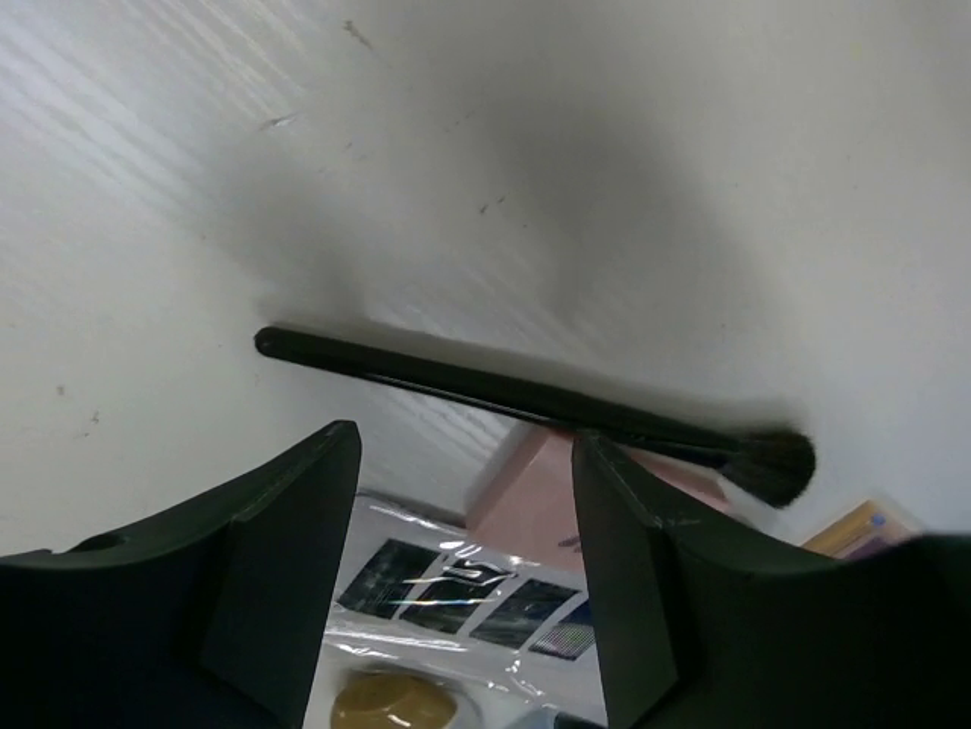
The pink compact at (524, 488) — how far ahead of the fingertips along the approach axis? -> 0.9 centimetres
Is the pink compact at (524, 488) rightward of where the gripper currently is? Write 1 for yes and 0 for no. -> 1
